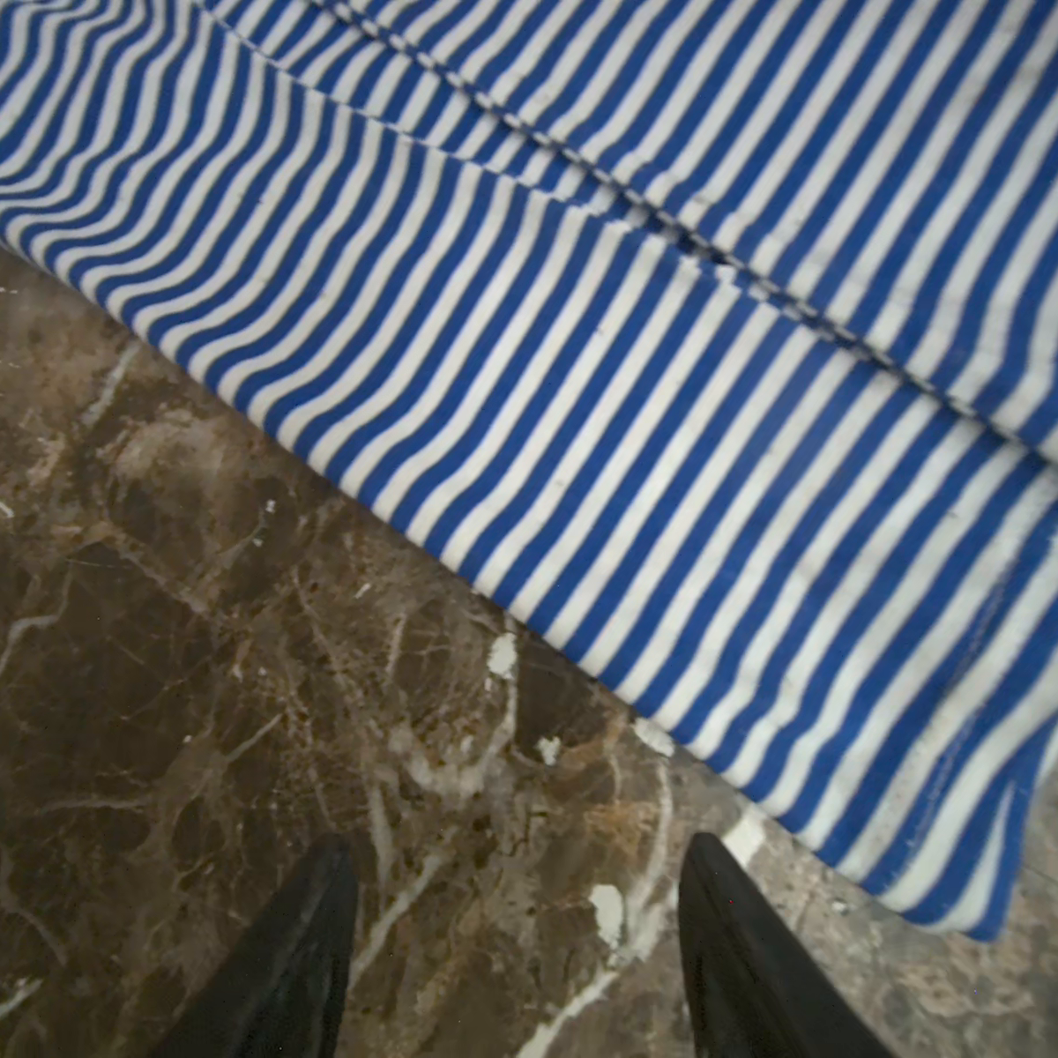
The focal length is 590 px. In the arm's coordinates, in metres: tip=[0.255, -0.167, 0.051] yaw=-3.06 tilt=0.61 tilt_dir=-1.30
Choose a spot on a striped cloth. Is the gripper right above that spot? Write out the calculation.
Striped cloth: at (797, 328)
Spot straight below the gripper: (542, 782)
Gap right in the picture ≈ 0.060 m
Gap up in the picture ≈ 0.098 m
Picture right, in the arm's axes = (cos(yaw), sin(yaw)) = (cos(-3.06), sin(-3.06)) = (-0.997, -0.082)
Picture up, in the arm's axes = (-sin(yaw), cos(yaw)) = (0.082, -0.997)
Move = gap right * picture right + gap up * picture up = 0.060 * (-0.997, -0.082) + 0.098 * (0.082, -0.997) = (-0.052, -0.103) m
Target = tip + move = (0.255, -0.167) + (-0.052, -0.103) = (0.203, -0.270) m
Length of the move = sqrt((-0.052)^2 + (-0.103)^2) = 0.115 m
Lined up (within 0.02 m)? 0.115 >= 0.02, so no
